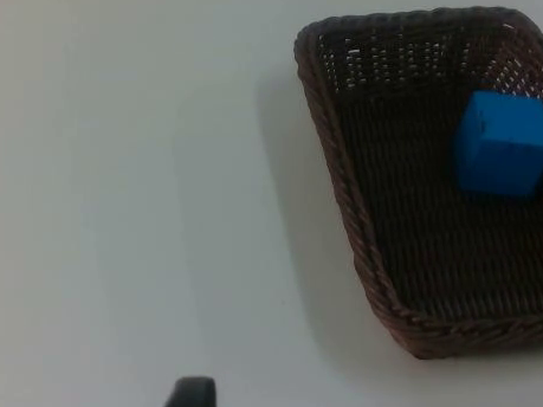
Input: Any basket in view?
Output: Yes.
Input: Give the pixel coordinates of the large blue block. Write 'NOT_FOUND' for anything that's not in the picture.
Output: (x=502, y=144)
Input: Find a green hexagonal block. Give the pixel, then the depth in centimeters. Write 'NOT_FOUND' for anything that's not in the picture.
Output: NOT_FOUND
